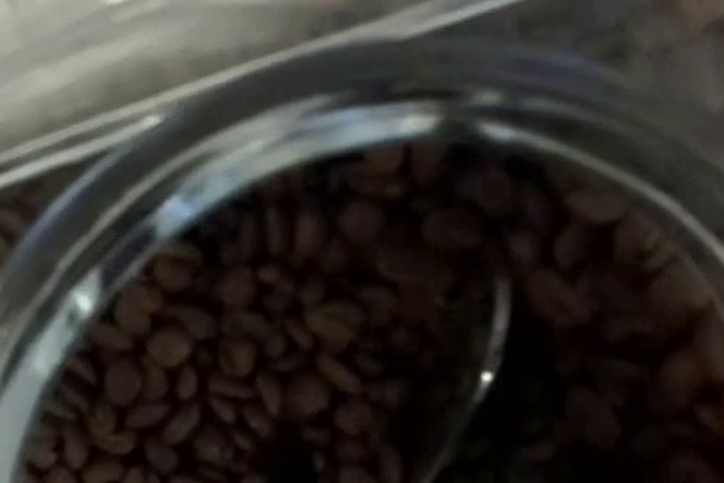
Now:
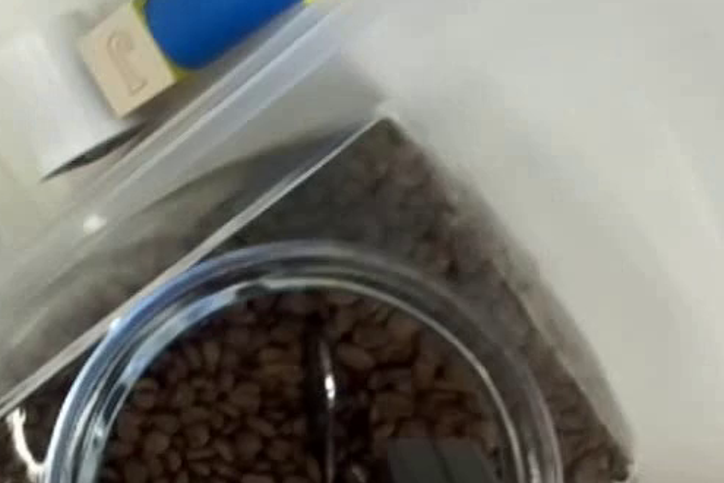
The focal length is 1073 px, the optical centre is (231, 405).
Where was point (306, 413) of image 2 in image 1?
[412, 378]
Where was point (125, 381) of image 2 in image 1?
[154, 226]
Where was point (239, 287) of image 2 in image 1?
[440, 109]
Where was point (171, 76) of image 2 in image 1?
out of view
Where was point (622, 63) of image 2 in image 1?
out of view
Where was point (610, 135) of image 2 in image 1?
out of view
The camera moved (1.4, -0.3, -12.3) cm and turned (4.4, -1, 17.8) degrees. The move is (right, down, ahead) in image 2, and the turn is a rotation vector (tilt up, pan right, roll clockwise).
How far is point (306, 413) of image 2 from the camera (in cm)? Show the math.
In image 1: (412, 378)
Lens distortion: small
Without the rotation = (412, 378) rotated by (-4.4, 1, -17.8) degrees = (427, 402)
Shift in x = 427 - 306 = 121 px
Pixels from centre = 427 - 231 = 196 px
Depth = (focal length × move right - pixels from centre × move ahead) / shift = (1073 × 1.4 - 196 × (-12.3)) / 121 = (1502.2 - (-2410.8)) / 121 = 3913 / 121 = 32.3 cm
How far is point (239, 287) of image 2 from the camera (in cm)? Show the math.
In image 1: (440, 109)
Lens distortion: small
Without the rotation = (440, 109) rotated by (-4.4, 1, -17.8) degrees = (368, 143)
Shift in y = 143 - 287 = -144 px
Pixels from centre = 143 - 405 = -262 px
Depth = (focal length × move down - pixels from centre × move ahead) / shift = (1073 × (-0.3) - (-262) × (-12.3)) / (-144) = (-321.9 - 3222.6) / (-144) = -3544.5 / (-144) = 24.6 cm
